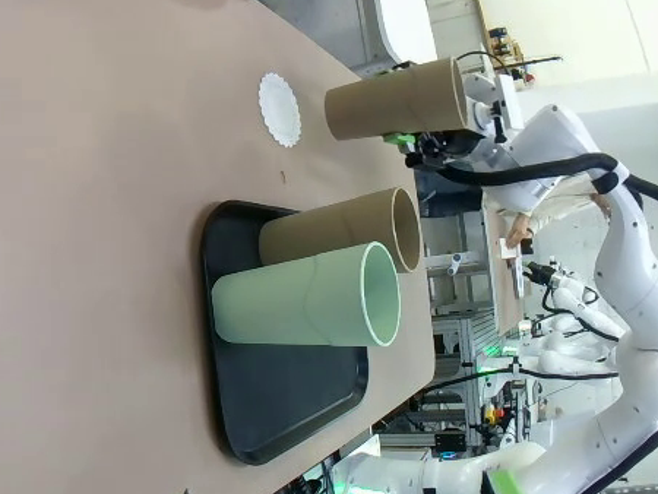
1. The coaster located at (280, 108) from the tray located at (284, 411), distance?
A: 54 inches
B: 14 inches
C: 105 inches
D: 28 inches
B
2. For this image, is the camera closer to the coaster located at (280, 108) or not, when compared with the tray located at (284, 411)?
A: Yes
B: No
B
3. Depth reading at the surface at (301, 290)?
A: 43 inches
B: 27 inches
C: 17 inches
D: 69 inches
C
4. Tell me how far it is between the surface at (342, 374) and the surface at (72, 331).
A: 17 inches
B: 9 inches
A
